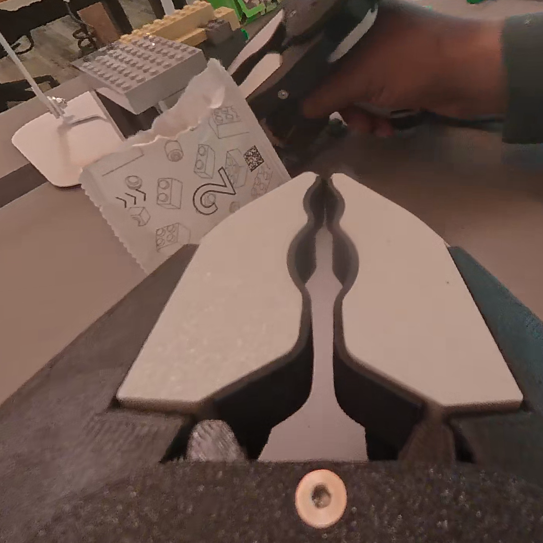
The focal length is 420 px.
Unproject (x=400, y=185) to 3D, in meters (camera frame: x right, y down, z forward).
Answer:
(0.083, -0.055, 0.251)

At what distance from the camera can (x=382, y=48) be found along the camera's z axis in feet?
0.685

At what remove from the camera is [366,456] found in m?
0.172

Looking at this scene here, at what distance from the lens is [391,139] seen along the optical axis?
0.281 meters

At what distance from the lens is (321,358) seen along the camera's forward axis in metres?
0.202

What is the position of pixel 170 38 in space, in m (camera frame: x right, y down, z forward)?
(-0.064, -0.155, 0.267)

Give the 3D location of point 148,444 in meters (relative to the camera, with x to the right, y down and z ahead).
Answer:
(-0.016, 0.023, 0.065)

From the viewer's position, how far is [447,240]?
0.217 m

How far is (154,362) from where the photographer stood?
0.246 feet

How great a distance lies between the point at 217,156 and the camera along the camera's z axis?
0.683 feet

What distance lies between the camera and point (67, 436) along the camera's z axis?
0.067 m

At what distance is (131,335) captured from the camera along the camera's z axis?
7.9 cm
